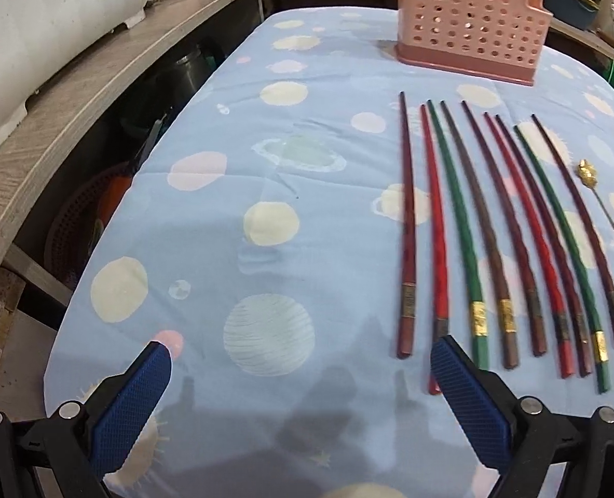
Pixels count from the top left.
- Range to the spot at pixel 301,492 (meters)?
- 0.118 m.
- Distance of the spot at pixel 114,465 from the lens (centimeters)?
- 6.0 cm.
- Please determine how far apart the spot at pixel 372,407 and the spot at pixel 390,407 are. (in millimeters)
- 8 mm.
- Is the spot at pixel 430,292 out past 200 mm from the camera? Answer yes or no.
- No.
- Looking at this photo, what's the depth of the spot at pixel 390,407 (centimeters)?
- 13.8 cm.
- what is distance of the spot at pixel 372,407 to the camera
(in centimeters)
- 13.9 cm.
